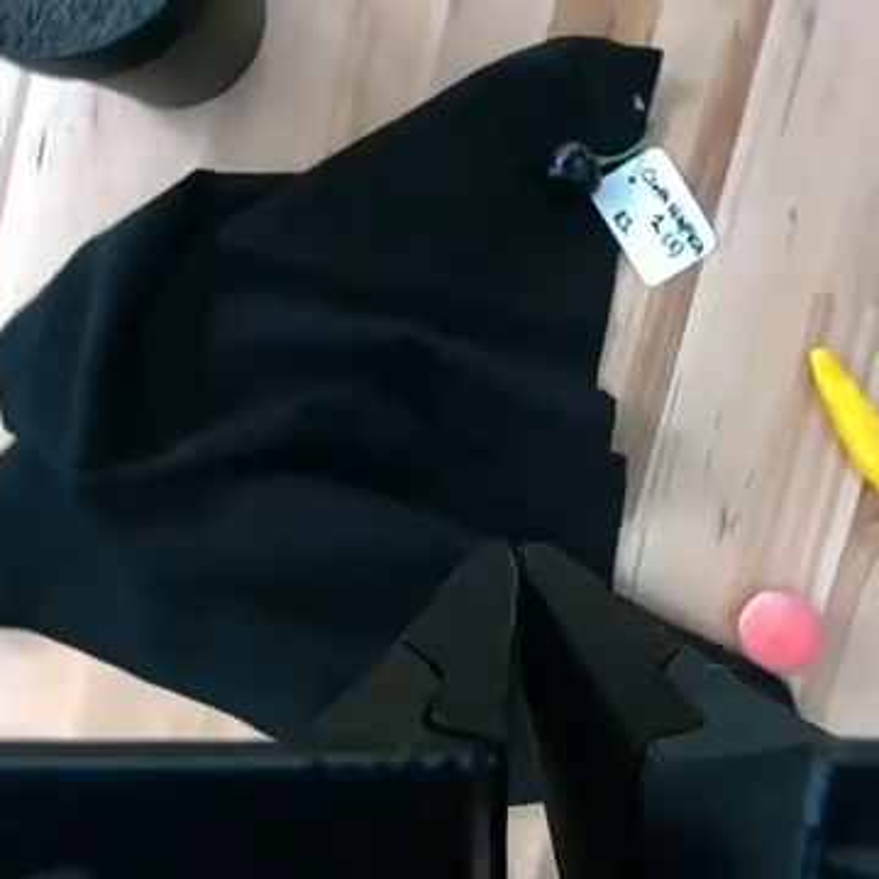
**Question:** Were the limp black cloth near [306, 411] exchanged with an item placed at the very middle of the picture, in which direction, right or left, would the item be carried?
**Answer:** left

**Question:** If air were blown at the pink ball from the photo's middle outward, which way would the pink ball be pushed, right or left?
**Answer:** right

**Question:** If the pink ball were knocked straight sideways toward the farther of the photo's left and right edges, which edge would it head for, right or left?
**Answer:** left

